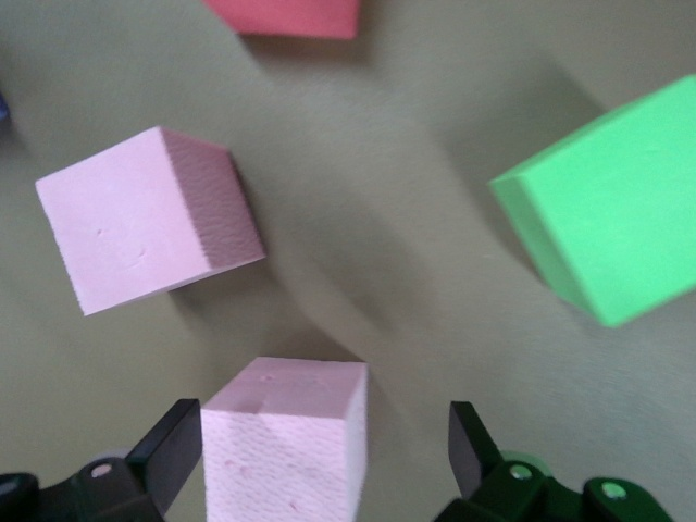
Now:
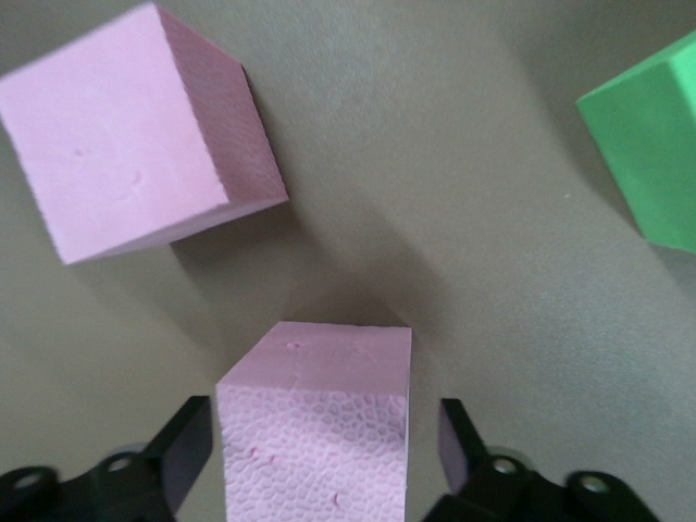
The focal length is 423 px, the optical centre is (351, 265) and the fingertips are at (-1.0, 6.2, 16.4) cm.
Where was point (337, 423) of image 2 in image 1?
[293, 441]
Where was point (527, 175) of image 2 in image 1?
[455, 240]
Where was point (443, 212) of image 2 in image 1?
[389, 269]
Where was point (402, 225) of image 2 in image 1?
[357, 279]
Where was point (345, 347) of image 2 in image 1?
[307, 379]
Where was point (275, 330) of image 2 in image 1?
[253, 364]
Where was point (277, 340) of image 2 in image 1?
[253, 374]
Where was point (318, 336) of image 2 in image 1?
[286, 370]
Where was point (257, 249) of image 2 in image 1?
[240, 296]
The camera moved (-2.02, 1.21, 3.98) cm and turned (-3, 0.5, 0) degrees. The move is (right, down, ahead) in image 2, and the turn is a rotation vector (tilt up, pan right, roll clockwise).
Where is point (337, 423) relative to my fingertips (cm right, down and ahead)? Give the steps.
Match in image 1: (293, 441)
Lens distortion: small
Without the rotation = (293, 441) rotated by (3, -0.5, 0) degrees = (290, 416)
Disparity in x = 290 - 337 = -47 px
Pixels from centre = 290 - 351 = -61 px
Depth = (focal length × move right - pixels from centre × move ahead) / disparity = (423 × (-2.02) - (-61) × 3.98) / (-47) = (-854.46 - (-242.78)) / (-47) = -611.68 / (-47) = 13.0 cm
Right of the camera = (x - centre x) × depth / focal length = (337 - 351) × 13.0 / 423 = -0.4 cm
Down from the camera = (y - centre y) × depth / focal length = (423 - 265) × 13.0 / 423 = 4.9 cm
Offset = (right, down, depth) - fingertips = (-0.4, 4.9, 13.0) - (-1.0, 6.2, 16.4) = (0.6, -1.3, -3.4) cm
Is that point where the fingertips would close? maybe
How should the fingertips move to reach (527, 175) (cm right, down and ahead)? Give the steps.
Match in image 1: (455, 240)
Lens distortion: small
Without the rotation = (455, 240) rotated by (3, -0.5, 0) degrees = (452, 218)
Disparity in x = 452 - 527 = -75 px
Pixels from centre = 452 - 351 = 101 px
Depth = (focal length × move right - pixels from centre × move ahead) / disparity = (423 × (-2.02) - 101 × 3.98) / (-75) = (-854.46 - 401.98) / (-75) = -1256.44 / (-75) = 16.8 cm
Right of the camera = (x - centre x) × depth / focal length = (527 - 351) × 16.8 / 423 = 7.0 cm
Down from the camera = (y - centre y) × depth / focal length = (175 - 265) × 16.8 / 423 = -3.6 cm
Offset = (right, down, depth) - fingertips = (7.0, -3.6, 16.8) - (-1.0, 6.2, 16.4) = (8.0, -9.8, 0.4) cm
Is that point where the fingertips would close? no
